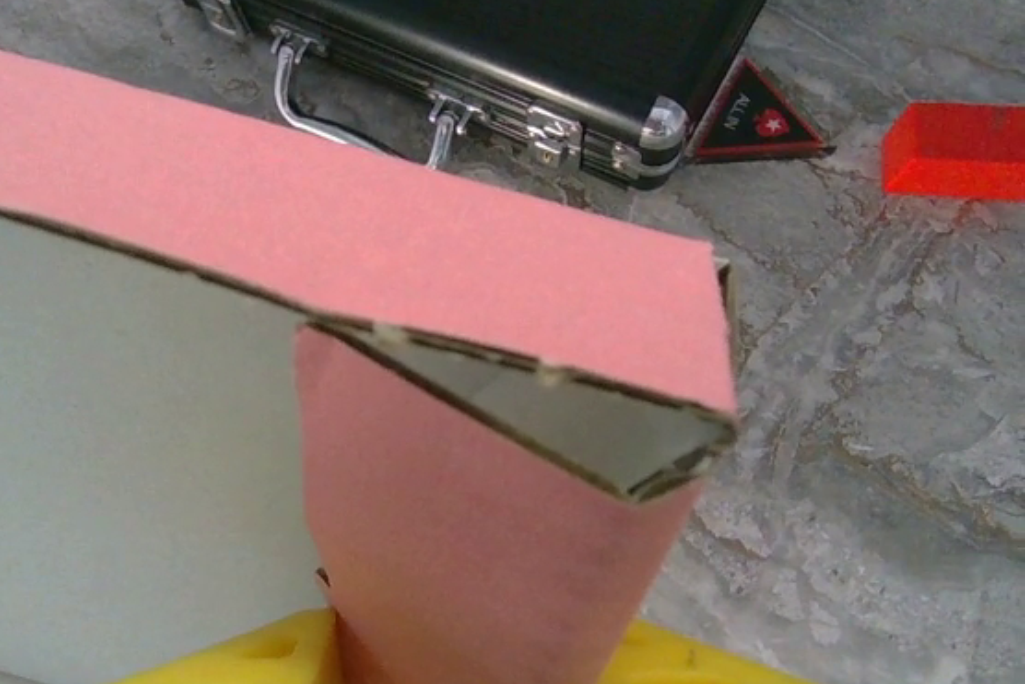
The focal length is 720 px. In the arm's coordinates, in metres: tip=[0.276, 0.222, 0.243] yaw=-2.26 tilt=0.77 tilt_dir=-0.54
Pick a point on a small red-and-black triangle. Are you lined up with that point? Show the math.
Small red-and-black triangle: at (753, 124)
Where the gripper would land if lowered straight down: (445, 642)
Offset right in the picture: about 0.122 m
Offset up in the picture: about 0.220 m
Picture right, in the arm's axes = (cos(yaw), sin(yaw)) = (cos(-2.26), sin(-2.26)) = (-0.636, -0.772)
Picture up, in the arm's axes = (-sin(yaw), cos(yaw)) = (0.772, -0.636)
Move = offset right * picture right + offset up * picture up = 0.122 * (-0.636, -0.772) + 0.220 * (0.772, -0.636) = (0.092, -0.234) m
Target = tip + move = (0.276, 0.222) + (0.092, -0.234) = (0.368, -0.012) m
Length of the move = sqrt(0.092^2 + (-0.234)^2) = 0.251 m
Lined up (within 0.02 m)? 0.251 >= 0.02, so no
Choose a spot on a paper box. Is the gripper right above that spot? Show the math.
Paper box: at (113, 286)
Where the gripper would land if lowered straight down: (445, 642)
Offset right in the picture: about -0.022 m
Offset up in the picture: about 0.031 m
Picture right, in the arm's axes = (cos(yaw), sin(yaw)) = (cos(-2.26), sin(-2.26)) = (-0.636, -0.772)
Picture up, in the arm's axes = (-sin(yaw), cos(yaw)) = (0.772, -0.636)
Move = offset right * picture right + offset up * picture up = -0.022 * (-0.636, -0.772) + 0.031 * (0.772, -0.636) = (0.038, -0.003) m
Target = tip + move = (0.276, 0.222) + (0.038, -0.003) = (0.314, 0.219) m
Length of the move = sqrt(0.038^2 + (-0.003)^2) = 0.038 m
Lined up (within 0.02 m)? 0.038 >= 0.02, so no
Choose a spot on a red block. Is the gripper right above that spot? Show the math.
Red block: at (944, 148)
Where the gripper would land if lowered straight down: (445, 642)
Offset right in the picture: about 0.192 m
Offset up in the picture: about 0.185 m
Picture right, in the arm's axes = (cos(yaw), sin(yaw)) = (cos(-2.26), sin(-2.26)) = (-0.636, -0.772)
Picture up, in the arm's axes = (-sin(yaw), cos(yaw)) = (0.772, -0.636)
Move = offset right * picture right + offset up * picture up = 0.192 * (-0.636, -0.772) + 0.185 * (0.772, -0.636) = (0.021, -0.266) m
Target = tip + move = (0.276, 0.222) + (0.021, -0.266) = (0.297, -0.044) m
Length of the move = sqrt(0.021^2 + (-0.266)^2) = 0.267 m
Lined up (within 0.02 m)? 0.267 >= 0.02, so no
